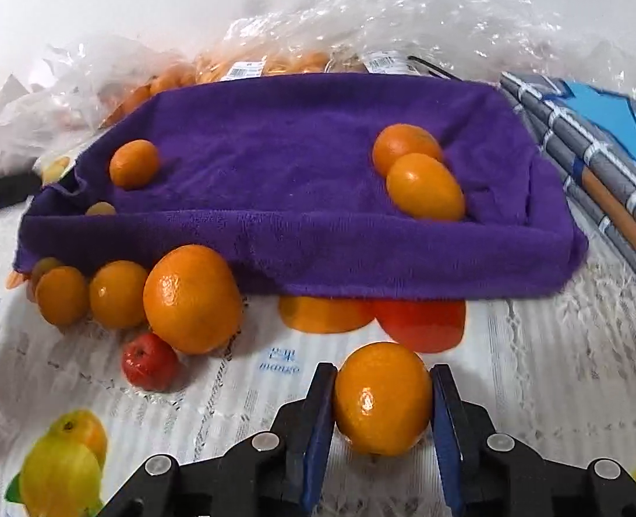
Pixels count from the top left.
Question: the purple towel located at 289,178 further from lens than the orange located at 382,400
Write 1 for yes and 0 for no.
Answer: 1

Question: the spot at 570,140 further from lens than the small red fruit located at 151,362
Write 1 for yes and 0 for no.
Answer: 1

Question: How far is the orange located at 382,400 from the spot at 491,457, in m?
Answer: 0.033 m

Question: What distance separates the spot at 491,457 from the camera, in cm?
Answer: 6.5 cm

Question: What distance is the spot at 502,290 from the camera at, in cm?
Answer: 13.9 cm

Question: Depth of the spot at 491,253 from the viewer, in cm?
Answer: 13.0 cm

